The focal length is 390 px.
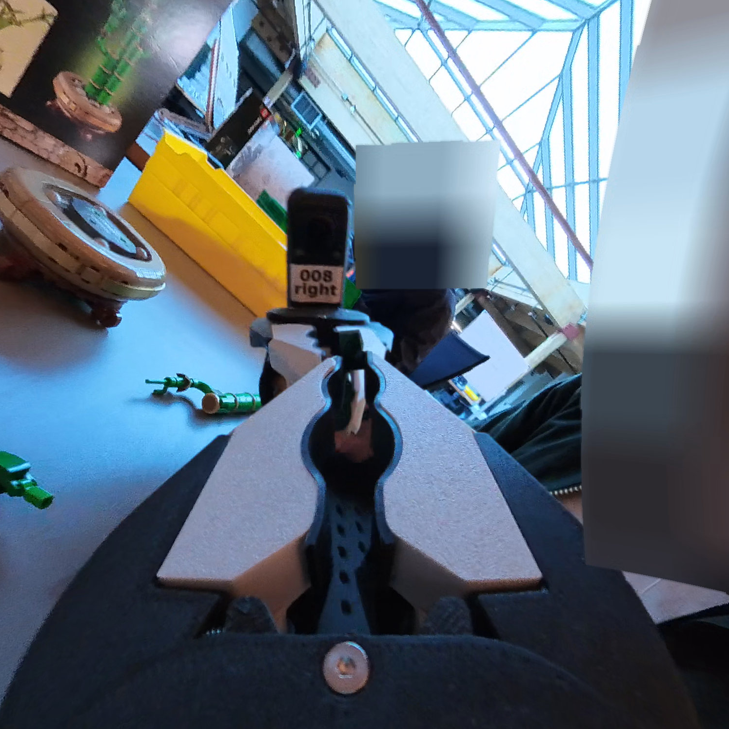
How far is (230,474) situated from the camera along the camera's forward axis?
8.2cm

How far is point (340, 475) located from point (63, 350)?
22.7 centimetres

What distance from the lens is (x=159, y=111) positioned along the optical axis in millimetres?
1255

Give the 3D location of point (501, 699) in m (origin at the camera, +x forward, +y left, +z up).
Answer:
(0.044, -0.016, -0.040)

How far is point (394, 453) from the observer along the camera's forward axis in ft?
0.29

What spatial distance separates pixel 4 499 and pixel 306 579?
5.95 inches

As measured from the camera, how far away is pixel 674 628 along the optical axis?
0.20 meters

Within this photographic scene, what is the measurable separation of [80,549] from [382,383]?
0.482 feet

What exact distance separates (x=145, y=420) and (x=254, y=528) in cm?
20.8

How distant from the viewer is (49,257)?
23.0 cm

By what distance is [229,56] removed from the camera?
1.29 meters

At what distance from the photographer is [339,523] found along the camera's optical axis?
0.28 m

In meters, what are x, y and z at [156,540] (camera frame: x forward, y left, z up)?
(0.068, 0.038, -0.032)

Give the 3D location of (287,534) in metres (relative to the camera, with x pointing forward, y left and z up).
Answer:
(0.069, 0.014, -0.031)

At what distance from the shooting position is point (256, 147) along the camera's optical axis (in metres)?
1.35

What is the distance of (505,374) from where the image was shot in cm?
402.3

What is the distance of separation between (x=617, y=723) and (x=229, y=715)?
4.5 cm

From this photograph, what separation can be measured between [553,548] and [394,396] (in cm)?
5.4
